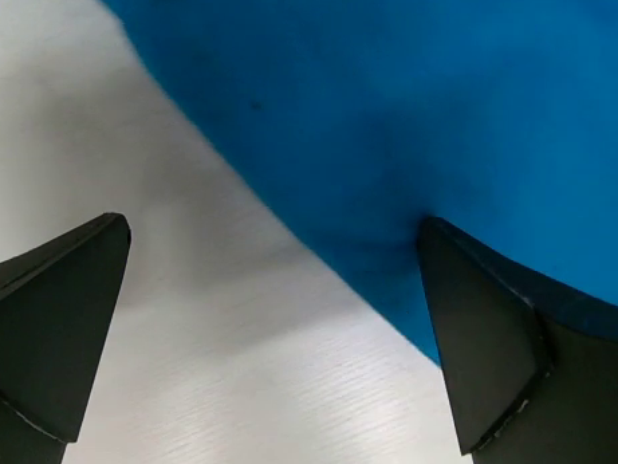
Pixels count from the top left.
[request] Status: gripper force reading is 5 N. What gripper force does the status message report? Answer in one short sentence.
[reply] The reported gripper force is 5 N.
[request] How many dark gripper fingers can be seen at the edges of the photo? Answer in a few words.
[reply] Two gripper fingers.
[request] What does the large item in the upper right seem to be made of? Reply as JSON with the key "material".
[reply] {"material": "fabric"}
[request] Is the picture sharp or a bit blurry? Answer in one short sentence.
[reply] The picture is a bit blurry.
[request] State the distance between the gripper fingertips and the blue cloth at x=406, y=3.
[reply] 7.1 cm
